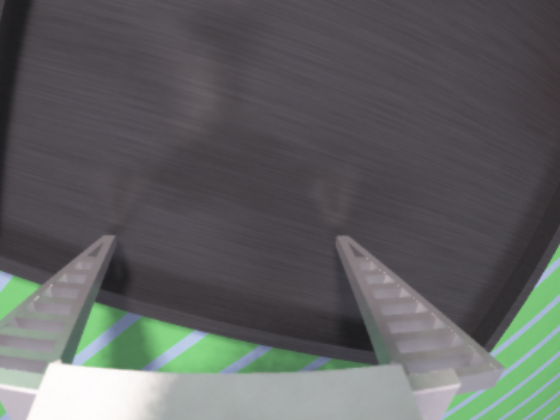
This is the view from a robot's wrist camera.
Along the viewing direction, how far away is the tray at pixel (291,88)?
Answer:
It's roughly 13.8cm from the lens.
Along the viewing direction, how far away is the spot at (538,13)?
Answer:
It's roughly 13.5cm from the lens.
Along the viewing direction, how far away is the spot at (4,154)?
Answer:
It's roughly 13.3cm from the lens.
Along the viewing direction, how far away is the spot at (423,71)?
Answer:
It's roughly 14.0cm from the lens.
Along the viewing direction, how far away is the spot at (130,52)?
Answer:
It's roughly 12.6cm from the lens.
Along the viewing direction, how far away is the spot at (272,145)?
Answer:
It's roughly 14.5cm from the lens.
